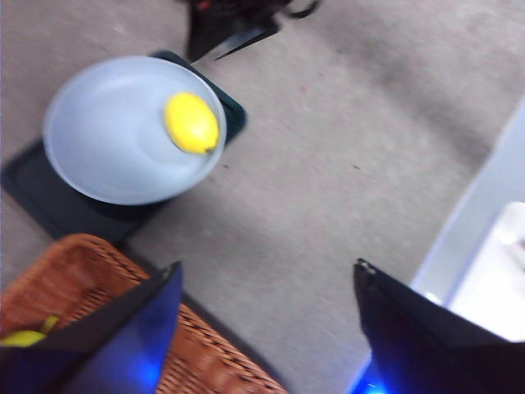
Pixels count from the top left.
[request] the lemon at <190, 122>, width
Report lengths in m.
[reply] about 0.059 meters
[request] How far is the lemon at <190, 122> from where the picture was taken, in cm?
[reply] about 42.2 centimeters
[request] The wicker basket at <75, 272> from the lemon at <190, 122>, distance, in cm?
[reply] about 19.6 centimeters
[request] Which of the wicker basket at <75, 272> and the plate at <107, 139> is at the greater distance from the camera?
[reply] the plate
